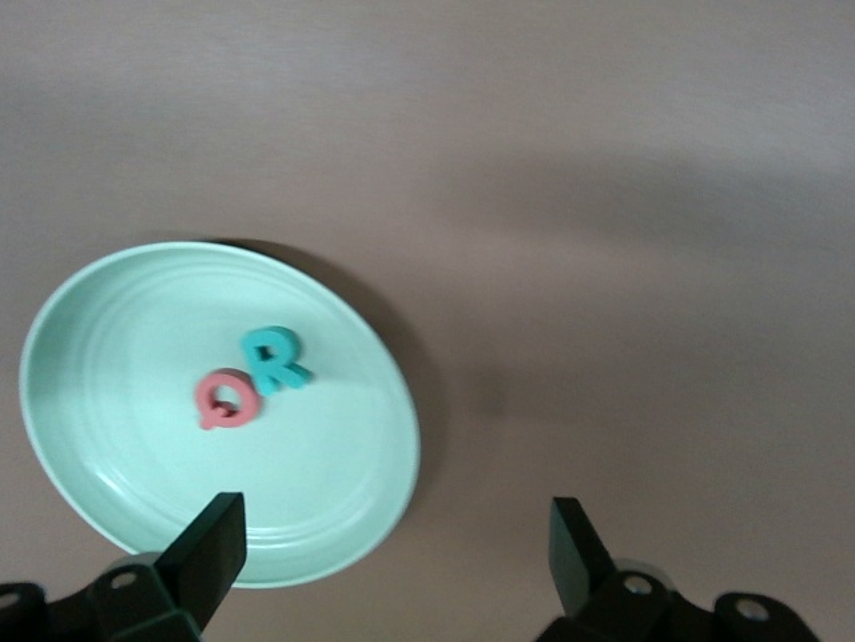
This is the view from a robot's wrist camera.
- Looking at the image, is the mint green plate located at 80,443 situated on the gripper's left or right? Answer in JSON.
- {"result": "left"}
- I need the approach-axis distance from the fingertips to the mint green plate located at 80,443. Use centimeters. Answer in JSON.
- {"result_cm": 11.2}
